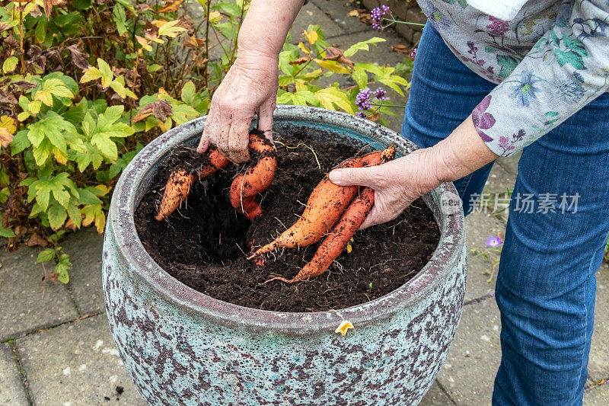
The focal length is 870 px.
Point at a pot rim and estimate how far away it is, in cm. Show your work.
Position in the image: (257, 315)
Edges: (108, 221), (461, 251)
Size in pixels = sqrt((461 - 108)^2 + (251 - 221)^2) = 354 px
Real size: about 45.0 cm
Distance = focal length * real size / size in pixels = 870 * 45.0 / 354 = 110.6 cm
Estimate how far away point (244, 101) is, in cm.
119.0
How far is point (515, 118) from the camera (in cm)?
105.9
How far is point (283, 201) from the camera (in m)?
1.29
